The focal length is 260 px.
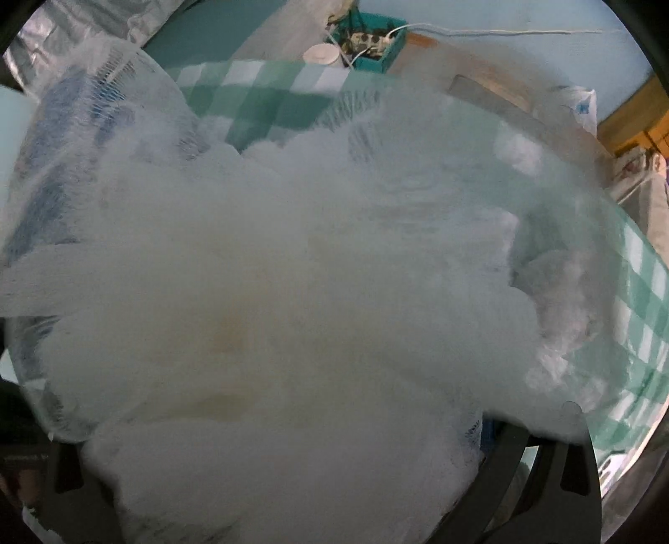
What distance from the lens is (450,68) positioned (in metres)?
0.88

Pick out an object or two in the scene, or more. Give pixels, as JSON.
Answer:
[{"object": "pouf", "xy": [293, 314]}]

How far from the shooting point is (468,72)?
85.2 centimetres
